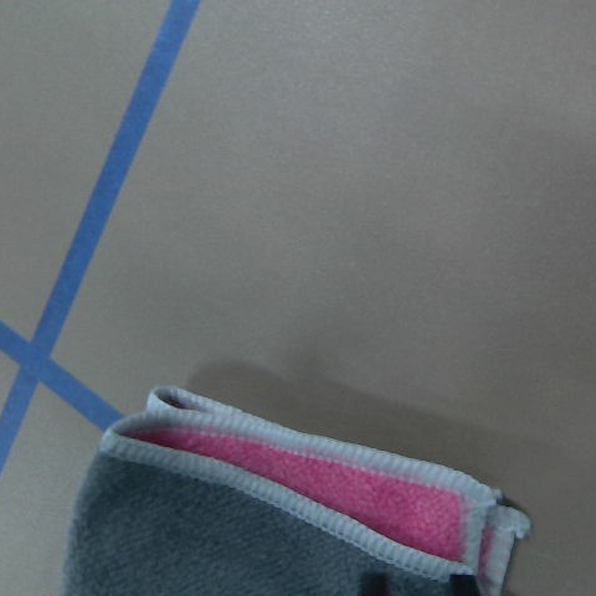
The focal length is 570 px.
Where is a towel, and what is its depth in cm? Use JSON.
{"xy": [207, 497], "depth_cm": 16.4}
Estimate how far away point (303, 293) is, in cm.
17.7
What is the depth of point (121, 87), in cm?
19.4
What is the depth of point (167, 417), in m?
0.169
